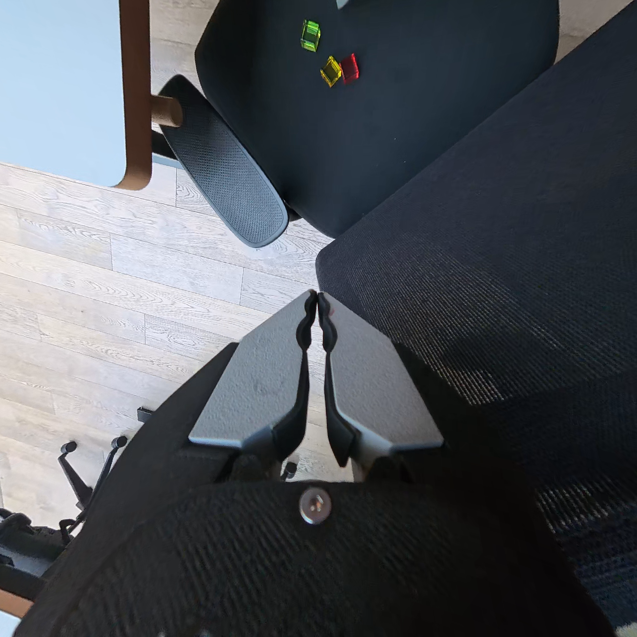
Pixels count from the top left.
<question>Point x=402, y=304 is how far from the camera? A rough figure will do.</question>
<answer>Depth: 20 centimeters.</answer>
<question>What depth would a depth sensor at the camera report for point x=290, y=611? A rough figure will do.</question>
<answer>Looks like 4 centimeters.</answer>
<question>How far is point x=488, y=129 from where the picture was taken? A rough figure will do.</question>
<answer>Roughly 29 centimeters from the viewpoint.</answer>
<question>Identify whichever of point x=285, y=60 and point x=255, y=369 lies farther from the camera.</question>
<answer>Farther: point x=285, y=60</answer>
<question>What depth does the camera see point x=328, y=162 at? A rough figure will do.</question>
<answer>I'd say 50 centimeters.</answer>
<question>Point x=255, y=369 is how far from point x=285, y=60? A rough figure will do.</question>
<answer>Looks like 58 centimeters.</answer>
